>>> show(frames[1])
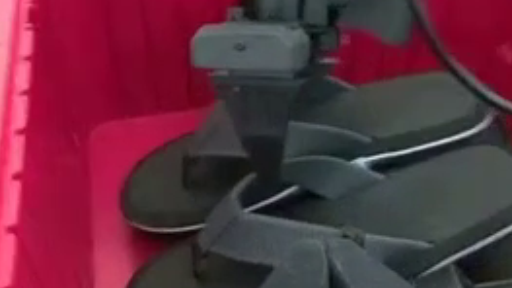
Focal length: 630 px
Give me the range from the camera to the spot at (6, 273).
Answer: Roughly 24.9cm
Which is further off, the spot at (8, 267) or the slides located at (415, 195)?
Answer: The slides located at (415, 195)
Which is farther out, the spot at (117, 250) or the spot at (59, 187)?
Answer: The spot at (117, 250)
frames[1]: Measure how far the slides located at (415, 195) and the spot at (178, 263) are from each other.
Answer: Roughly 16.9cm
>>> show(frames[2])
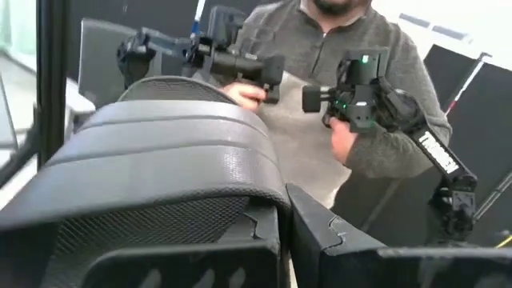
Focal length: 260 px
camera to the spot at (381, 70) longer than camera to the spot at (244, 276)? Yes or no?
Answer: Yes
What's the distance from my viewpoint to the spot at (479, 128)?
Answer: Roughly 178.5cm
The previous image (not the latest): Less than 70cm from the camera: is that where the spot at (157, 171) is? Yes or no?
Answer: Yes
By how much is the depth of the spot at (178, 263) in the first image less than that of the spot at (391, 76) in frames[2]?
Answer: 21.2cm
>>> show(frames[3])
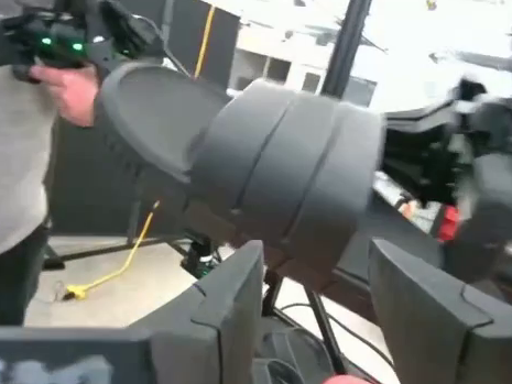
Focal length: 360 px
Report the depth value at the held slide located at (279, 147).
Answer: Roughly 16.9cm
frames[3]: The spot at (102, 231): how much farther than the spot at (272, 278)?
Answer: Roughly 192.2cm
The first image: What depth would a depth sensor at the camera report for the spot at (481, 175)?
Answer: Roughly 41.5cm
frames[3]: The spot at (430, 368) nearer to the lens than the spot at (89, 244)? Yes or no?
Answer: Yes
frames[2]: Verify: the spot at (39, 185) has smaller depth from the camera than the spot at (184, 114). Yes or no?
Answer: Yes
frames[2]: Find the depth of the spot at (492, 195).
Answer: Roughly 185.9cm
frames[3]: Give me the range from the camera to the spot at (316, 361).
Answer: Roughly 68.5cm
